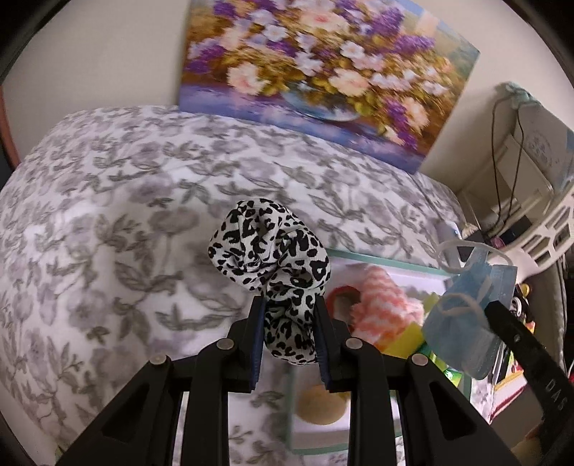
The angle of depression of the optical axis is 54 degrees.
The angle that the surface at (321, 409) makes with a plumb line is 64 degrees.
